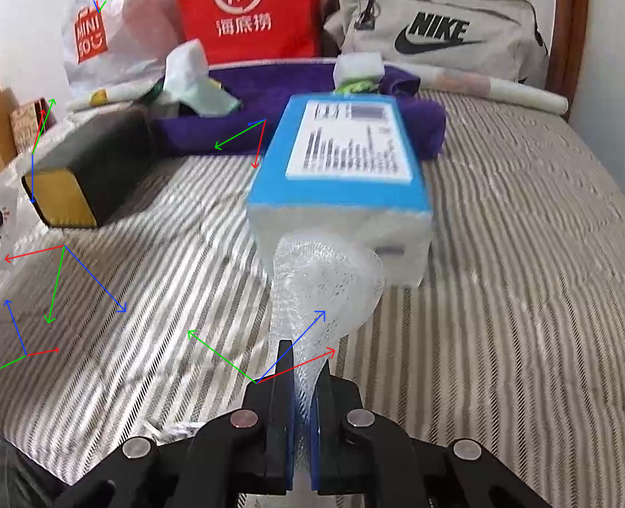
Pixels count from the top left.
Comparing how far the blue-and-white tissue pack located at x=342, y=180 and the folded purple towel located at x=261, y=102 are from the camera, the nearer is the blue-and-white tissue pack.
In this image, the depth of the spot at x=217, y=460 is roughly 0.061m.
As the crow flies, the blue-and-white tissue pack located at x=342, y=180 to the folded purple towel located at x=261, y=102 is 0.297m.
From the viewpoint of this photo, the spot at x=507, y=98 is 0.418m away.
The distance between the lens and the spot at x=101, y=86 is 0.495m.
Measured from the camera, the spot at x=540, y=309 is 0.176m away.
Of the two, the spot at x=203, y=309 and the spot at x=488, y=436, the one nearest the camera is the spot at x=488, y=436.
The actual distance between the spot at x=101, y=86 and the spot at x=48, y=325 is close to 0.526m.
